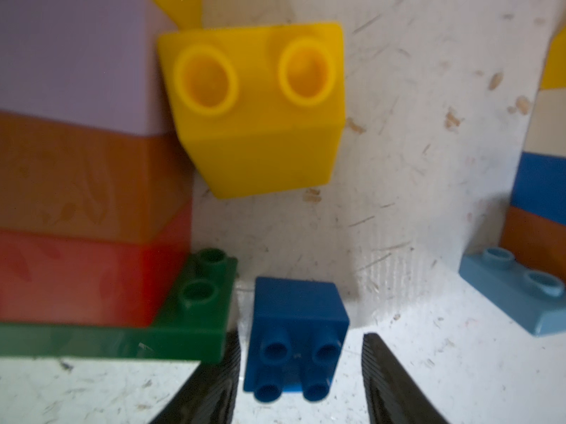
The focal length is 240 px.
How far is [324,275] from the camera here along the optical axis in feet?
0.294

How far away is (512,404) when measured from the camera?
0.130 meters

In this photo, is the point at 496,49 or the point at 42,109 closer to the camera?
the point at 42,109

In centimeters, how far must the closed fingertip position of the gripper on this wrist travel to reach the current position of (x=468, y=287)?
7.7

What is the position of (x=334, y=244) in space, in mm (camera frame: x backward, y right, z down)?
(-86, 19, 11)

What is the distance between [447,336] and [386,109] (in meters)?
0.103

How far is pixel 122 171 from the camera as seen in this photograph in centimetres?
4.4

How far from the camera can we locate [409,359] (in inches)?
4.31

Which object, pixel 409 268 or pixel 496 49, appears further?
pixel 409 268

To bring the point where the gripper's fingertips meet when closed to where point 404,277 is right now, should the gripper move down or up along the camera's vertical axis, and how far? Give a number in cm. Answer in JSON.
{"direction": "up", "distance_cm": 2.6}

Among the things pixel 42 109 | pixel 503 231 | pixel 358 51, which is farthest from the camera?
pixel 503 231

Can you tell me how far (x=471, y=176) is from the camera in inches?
3.18

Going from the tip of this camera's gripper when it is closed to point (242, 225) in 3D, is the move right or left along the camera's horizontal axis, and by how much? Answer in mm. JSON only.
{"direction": "left", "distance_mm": 21}

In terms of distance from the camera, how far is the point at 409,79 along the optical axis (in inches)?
2.72

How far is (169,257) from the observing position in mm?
63

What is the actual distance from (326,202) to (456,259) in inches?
2.44

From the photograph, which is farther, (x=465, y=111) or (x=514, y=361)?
(x=514, y=361)

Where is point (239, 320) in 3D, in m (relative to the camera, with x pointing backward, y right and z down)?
(-0.094, -0.017, 0.040)

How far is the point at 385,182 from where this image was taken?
7.9cm

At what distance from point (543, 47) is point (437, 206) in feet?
0.180

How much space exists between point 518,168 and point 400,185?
0.046 m

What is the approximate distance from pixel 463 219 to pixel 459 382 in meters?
0.093

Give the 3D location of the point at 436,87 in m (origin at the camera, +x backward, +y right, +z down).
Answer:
(-0.070, 0.048, -0.036)

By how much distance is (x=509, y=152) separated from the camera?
3.10 inches

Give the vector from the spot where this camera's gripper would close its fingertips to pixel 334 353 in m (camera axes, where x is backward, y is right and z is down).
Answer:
(0.023, 0.008, -0.010)

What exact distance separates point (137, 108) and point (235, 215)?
4.3cm

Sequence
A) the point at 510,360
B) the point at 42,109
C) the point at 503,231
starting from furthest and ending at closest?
the point at 510,360
the point at 503,231
the point at 42,109
